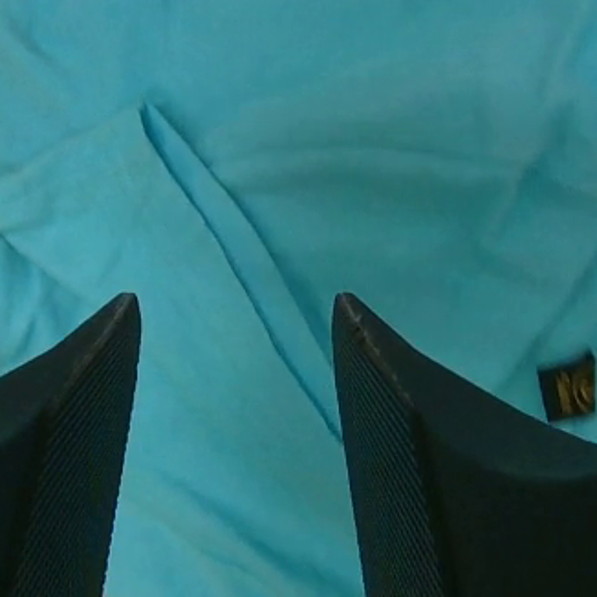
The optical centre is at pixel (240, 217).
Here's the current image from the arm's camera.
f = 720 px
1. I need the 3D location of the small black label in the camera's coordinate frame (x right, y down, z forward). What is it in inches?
(3.5, 1.8, 7.8)
